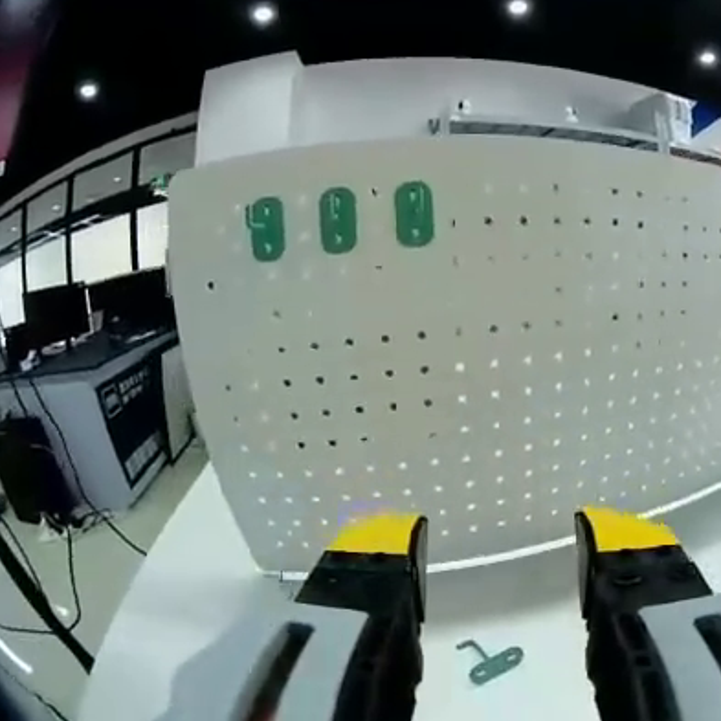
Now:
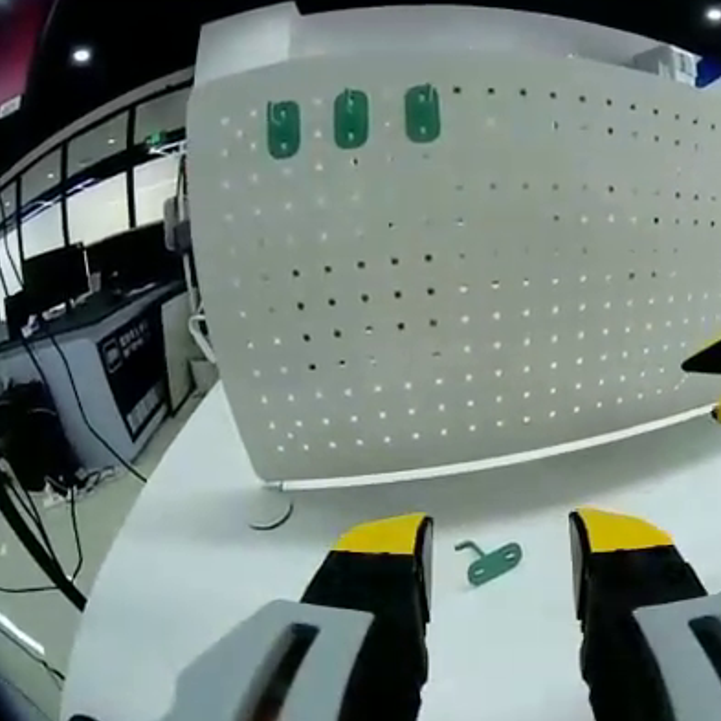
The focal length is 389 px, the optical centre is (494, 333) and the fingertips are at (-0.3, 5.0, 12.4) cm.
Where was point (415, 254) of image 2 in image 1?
[410, 366]
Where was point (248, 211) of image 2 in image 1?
[234, 317]
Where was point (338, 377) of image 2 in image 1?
[335, 482]
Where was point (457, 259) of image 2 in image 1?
[454, 369]
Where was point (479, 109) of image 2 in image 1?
[474, 206]
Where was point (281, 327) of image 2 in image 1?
[275, 434]
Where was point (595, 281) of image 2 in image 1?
[598, 384]
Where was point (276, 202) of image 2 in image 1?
[262, 309]
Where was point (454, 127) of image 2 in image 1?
[448, 228]
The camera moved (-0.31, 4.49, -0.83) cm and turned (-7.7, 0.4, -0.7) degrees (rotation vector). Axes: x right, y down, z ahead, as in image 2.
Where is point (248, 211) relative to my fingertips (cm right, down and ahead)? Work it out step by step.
Match in image 1: (234, 317)
Lens distortion: too large to triangulate
Depth: about 23.7 cm
Right of the camera: about -18.3 cm
Down from the camera: about -9.0 cm
Offset = (right, down, depth) - fingertips = (-18.3, -9.0, 23.7) - (-0.3, 5.0, 12.4) = (-18.0, -14.0, 11.3) cm
Between the fingers? no
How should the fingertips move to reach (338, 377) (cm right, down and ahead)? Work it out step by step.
Match in image 1: (335, 482)
Lens distortion: too large to triangulate
Depth: about 29.8 cm
Right of the camera: about -12.7 cm
Down from the camera: about 3.6 cm
Offset = (right, down, depth) - fingertips = (-12.7, 3.6, 29.8) - (-0.3, 5.0, 12.4) = (-12.4, -1.4, 17.4) cm
Between the fingers? no
